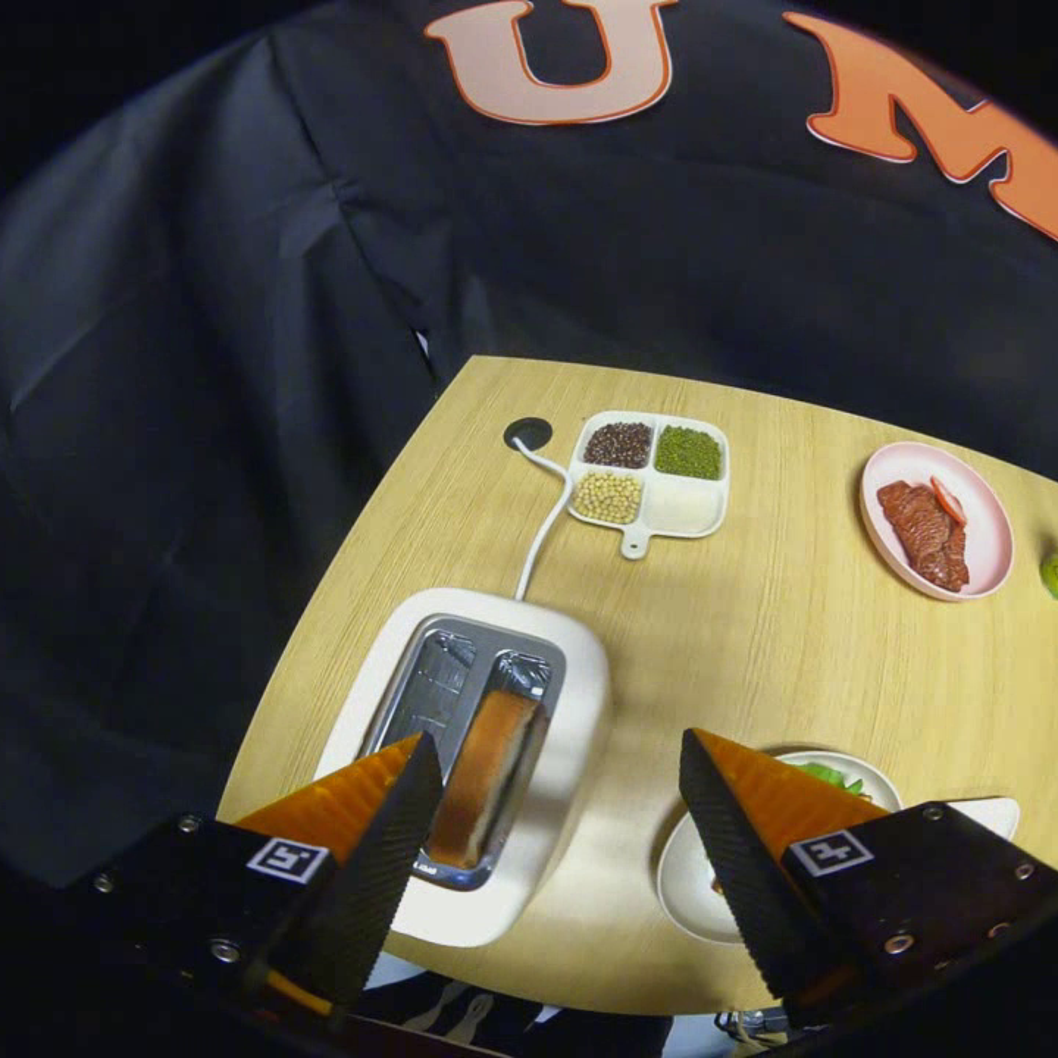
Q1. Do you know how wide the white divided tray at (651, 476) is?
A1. around 16 cm

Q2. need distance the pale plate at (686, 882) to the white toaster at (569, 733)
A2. around 21 cm

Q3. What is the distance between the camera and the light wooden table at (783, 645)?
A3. around 38 cm

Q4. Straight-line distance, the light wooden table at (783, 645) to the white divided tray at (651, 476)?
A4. around 23 cm

